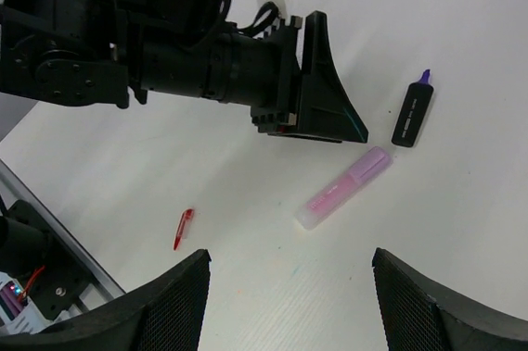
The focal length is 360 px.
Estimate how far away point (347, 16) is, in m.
0.486
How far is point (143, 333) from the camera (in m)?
0.084
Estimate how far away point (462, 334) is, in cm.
7.1
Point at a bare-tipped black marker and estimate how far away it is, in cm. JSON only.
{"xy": [419, 94], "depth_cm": 39.1}
